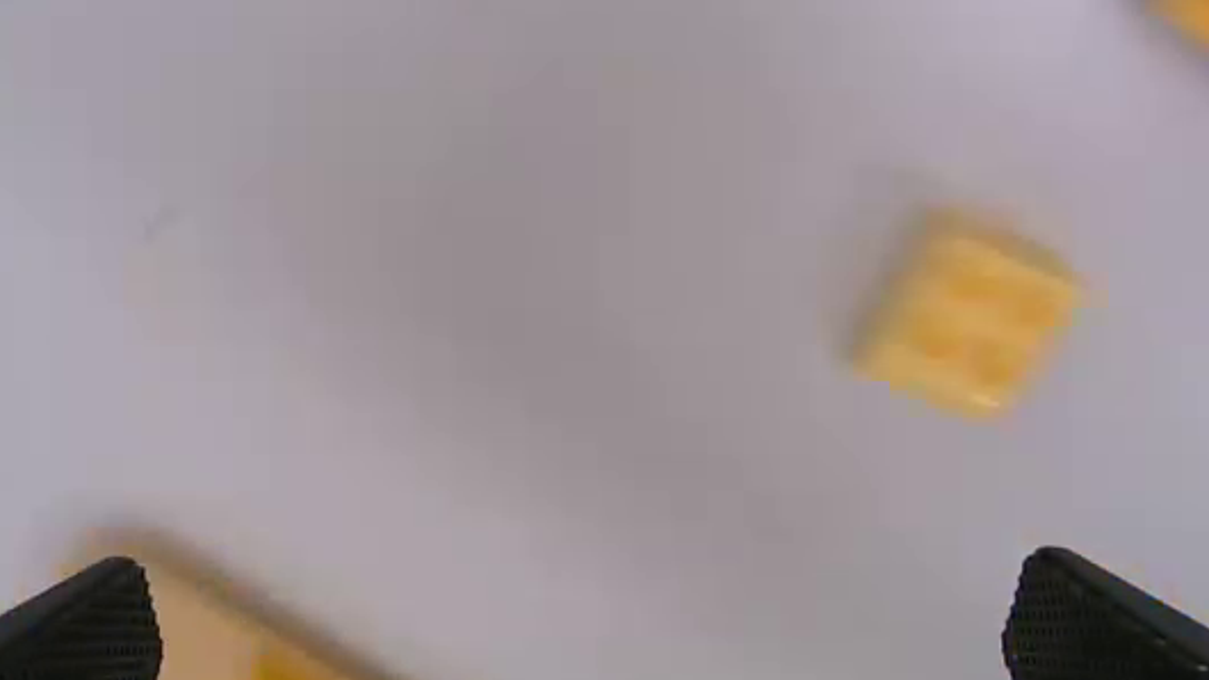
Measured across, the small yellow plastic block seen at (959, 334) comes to 3.6 cm.
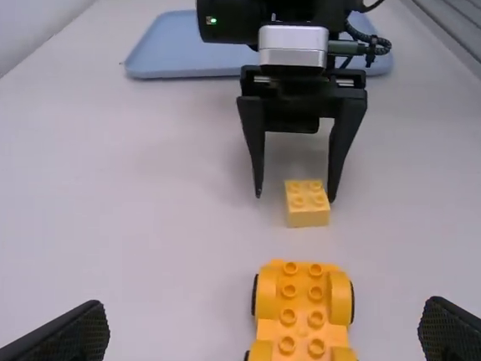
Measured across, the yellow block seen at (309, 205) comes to 3.3 cm.
